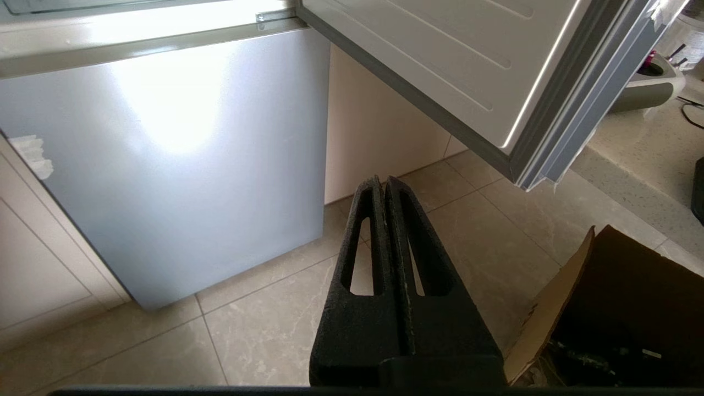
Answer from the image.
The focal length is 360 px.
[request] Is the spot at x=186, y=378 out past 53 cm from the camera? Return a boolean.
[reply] True
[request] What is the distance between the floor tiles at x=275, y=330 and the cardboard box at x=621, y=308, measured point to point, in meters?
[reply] About 1.013 m
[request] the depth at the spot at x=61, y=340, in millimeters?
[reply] About 1024 mm
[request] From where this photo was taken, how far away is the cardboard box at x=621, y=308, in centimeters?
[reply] About 100.7 cm
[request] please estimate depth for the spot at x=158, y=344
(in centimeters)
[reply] About 103.8 cm
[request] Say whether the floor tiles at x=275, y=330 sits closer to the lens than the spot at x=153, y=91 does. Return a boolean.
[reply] False
